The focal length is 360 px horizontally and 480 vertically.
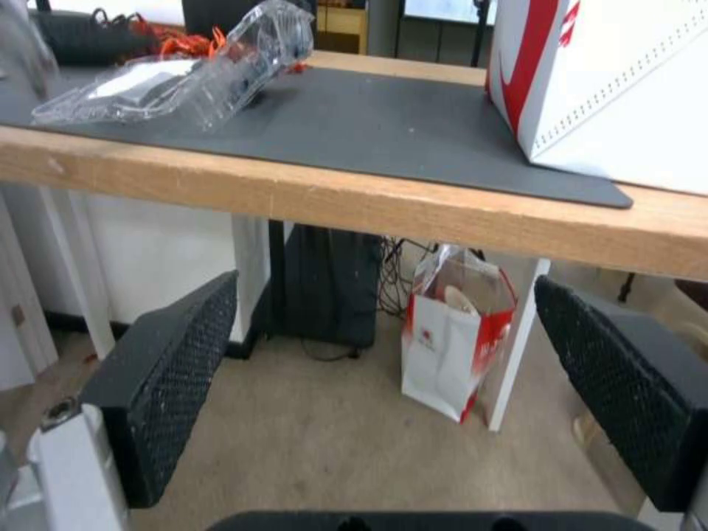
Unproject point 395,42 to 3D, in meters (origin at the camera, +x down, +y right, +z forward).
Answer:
(-1.230, 0.282, 2.603)

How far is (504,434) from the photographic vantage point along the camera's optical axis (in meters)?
1.098

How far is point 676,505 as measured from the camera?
77mm

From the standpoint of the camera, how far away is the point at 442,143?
1.142ft

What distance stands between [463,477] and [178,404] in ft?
3.458

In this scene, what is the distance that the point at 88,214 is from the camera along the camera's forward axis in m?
1.072

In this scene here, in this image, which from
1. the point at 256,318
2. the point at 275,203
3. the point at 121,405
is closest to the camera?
the point at 121,405

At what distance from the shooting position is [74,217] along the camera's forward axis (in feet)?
3.403

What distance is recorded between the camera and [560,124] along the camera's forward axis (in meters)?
0.303

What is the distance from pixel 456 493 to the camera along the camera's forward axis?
958mm

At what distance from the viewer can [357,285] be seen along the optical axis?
1.426 metres

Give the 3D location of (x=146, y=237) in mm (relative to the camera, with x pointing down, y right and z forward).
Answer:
(-69, -644, 1089)

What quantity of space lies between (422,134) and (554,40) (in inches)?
4.95

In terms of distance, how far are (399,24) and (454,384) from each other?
209.2cm

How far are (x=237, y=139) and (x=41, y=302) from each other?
1.348 metres

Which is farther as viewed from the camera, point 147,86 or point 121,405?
point 147,86

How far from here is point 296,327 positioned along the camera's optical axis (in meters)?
1.270

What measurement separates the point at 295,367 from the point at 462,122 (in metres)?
0.950

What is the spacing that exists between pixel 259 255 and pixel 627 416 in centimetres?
127.4

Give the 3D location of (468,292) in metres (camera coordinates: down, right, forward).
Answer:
(0.064, 0.375, 1.204)

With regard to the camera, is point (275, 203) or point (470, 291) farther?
point (470, 291)

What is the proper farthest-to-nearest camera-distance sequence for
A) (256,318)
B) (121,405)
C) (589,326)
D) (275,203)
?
(256,318), (275,203), (589,326), (121,405)
